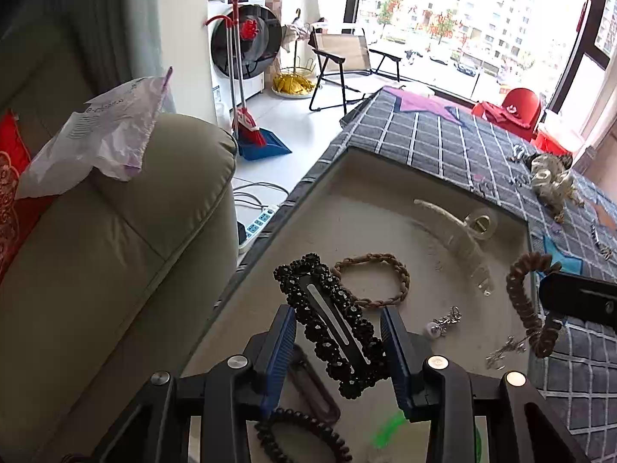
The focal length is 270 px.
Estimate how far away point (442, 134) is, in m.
0.39
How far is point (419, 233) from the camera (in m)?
0.24
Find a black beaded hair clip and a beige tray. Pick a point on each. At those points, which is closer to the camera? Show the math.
Black beaded hair clip: at (308, 280), depth ≈ 13.7 cm
Beige tray: at (360, 208), depth ≈ 24.9 cm
Comparison: 13.7 < 24.9
Closer to the camera: black beaded hair clip
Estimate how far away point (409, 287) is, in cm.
20.3
